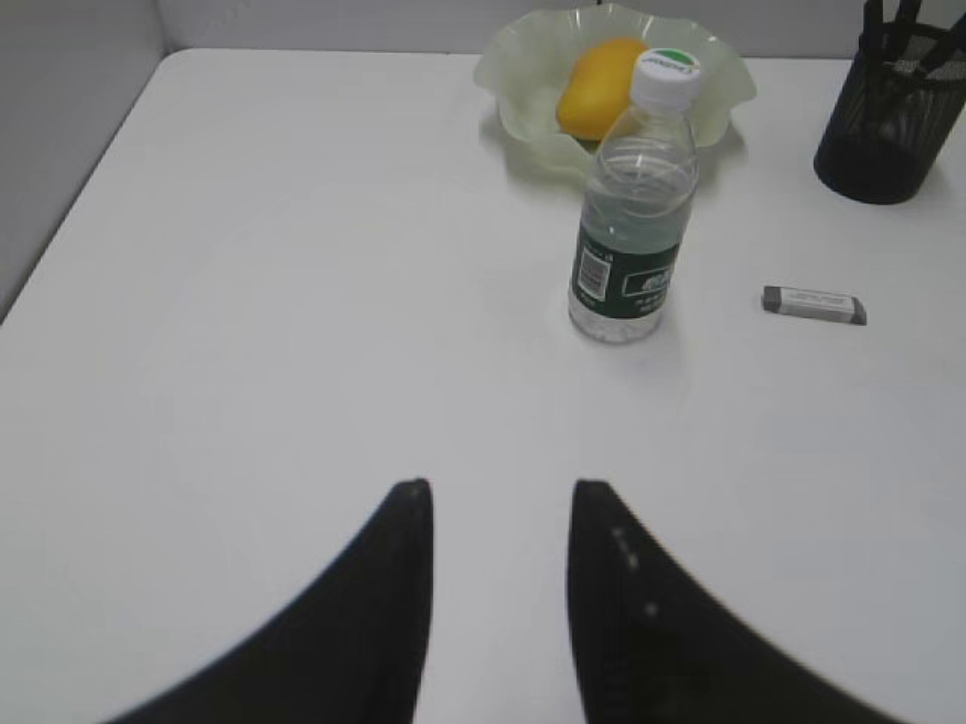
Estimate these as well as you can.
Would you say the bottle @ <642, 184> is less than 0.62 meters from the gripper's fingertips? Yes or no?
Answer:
yes
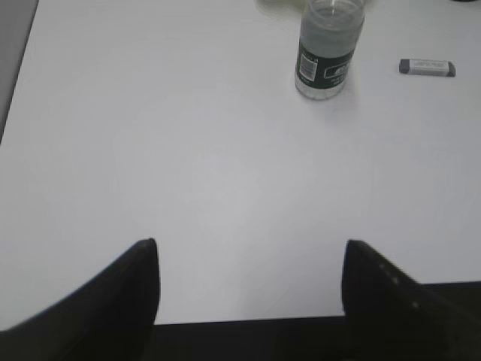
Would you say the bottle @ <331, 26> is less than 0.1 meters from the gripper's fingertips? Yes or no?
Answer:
no
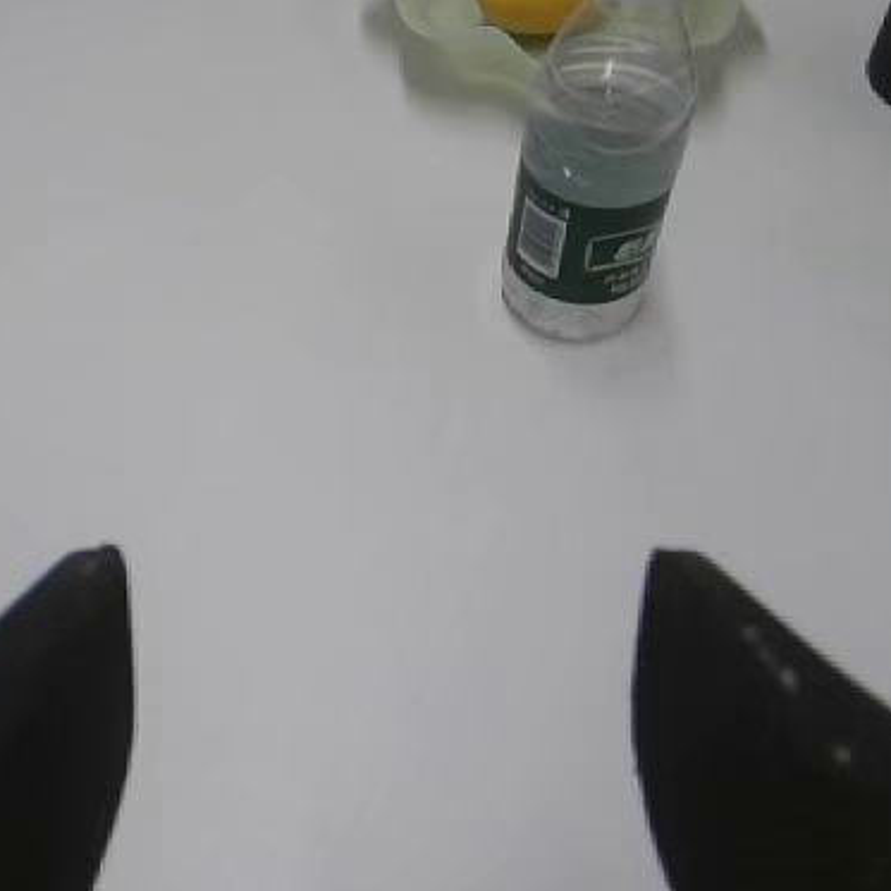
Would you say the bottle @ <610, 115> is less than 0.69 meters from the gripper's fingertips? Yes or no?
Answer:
yes
